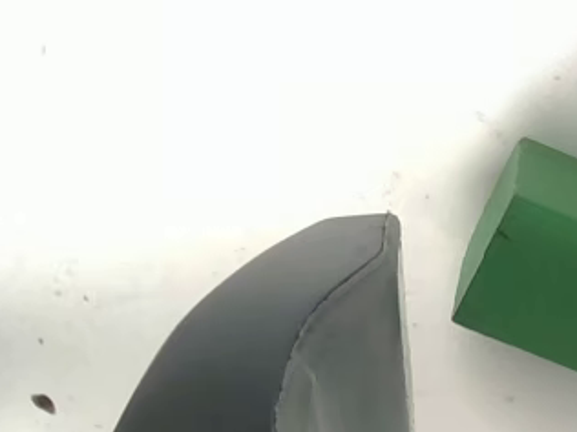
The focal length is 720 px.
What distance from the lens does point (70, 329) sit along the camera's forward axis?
0.28 metres

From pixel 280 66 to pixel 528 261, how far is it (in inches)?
3.50

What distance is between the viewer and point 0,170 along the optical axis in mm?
254

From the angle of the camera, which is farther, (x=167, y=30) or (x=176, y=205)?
(x=176, y=205)

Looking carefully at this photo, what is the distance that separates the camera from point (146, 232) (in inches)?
9.73

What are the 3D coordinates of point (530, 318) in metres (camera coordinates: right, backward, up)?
(0.060, -0.170, -0.025)

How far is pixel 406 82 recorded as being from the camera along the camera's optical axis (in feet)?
0.64

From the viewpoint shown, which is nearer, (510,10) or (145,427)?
(145,427)

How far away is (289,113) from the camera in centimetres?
21.2

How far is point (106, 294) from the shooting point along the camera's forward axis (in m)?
0.27

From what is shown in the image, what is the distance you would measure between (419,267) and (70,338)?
0.463 feet

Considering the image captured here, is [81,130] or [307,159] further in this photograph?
[81,130]

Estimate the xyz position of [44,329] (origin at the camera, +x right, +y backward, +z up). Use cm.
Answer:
(-9.2, -28.3, -4.4)

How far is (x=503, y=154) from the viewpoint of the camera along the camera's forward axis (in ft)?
0.64

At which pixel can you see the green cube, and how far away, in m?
[559,256], 0.161 m

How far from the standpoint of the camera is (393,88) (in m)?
0.20

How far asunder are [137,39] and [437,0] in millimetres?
86

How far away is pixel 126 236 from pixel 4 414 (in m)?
0.12
